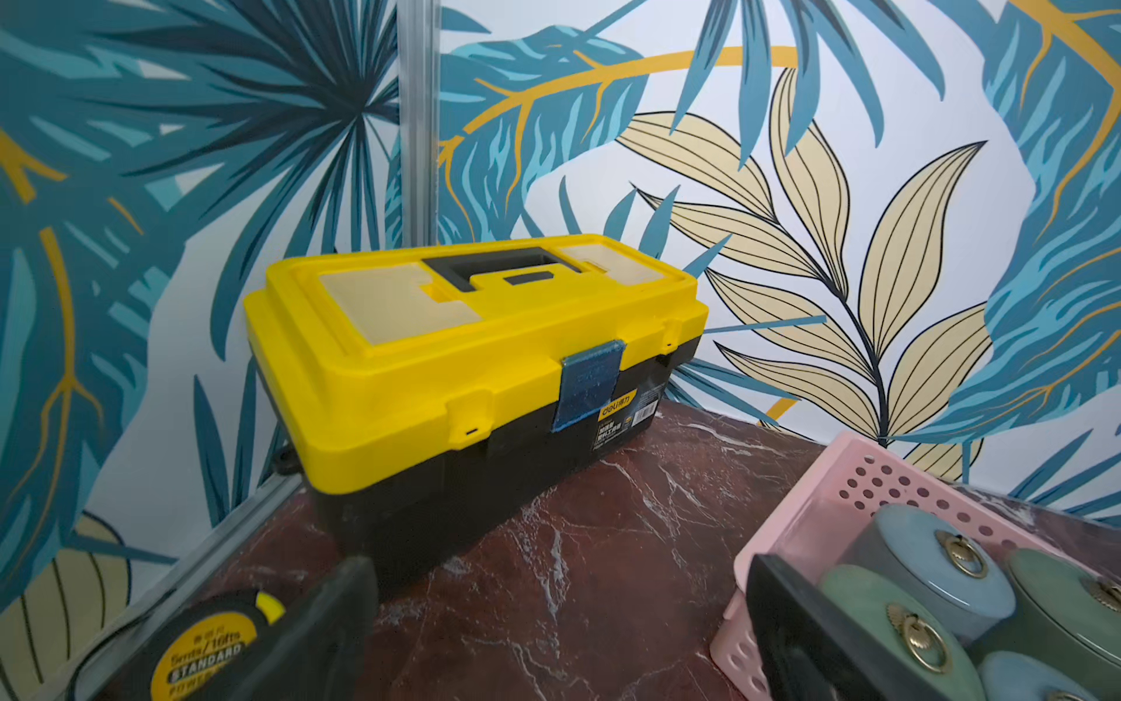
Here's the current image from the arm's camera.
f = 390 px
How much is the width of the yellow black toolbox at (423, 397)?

About 227 mm.

